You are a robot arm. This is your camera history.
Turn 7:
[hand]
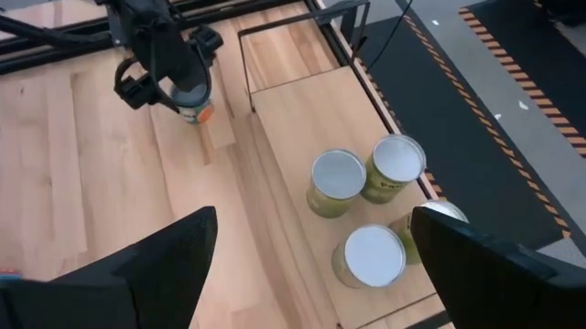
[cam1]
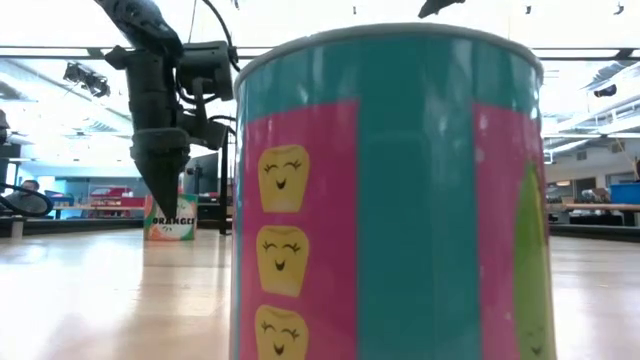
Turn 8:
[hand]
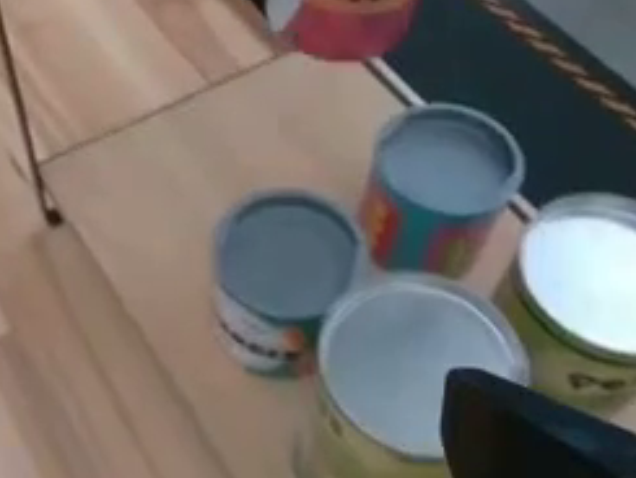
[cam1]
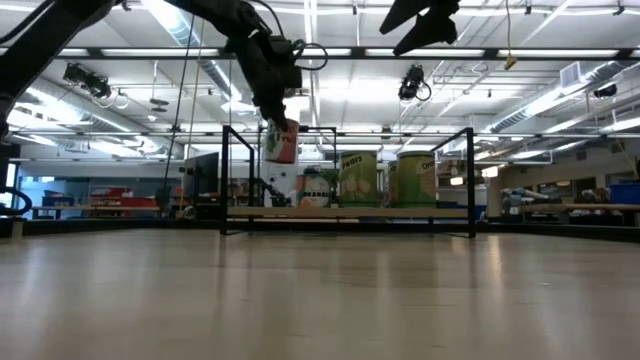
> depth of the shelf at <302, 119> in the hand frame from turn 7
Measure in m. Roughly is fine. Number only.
0.52
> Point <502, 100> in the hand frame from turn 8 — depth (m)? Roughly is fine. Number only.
1.77
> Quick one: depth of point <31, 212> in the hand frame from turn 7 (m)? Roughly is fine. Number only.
0.49
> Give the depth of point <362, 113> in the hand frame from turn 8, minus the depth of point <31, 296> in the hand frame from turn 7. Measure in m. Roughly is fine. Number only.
0.45
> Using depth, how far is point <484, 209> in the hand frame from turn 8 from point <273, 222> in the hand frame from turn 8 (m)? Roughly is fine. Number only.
0.09
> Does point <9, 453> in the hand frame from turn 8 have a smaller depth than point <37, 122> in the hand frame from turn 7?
yes
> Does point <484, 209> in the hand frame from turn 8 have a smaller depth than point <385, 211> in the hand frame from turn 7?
yes
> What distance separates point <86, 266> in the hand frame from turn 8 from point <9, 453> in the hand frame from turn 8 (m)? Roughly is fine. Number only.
0.11
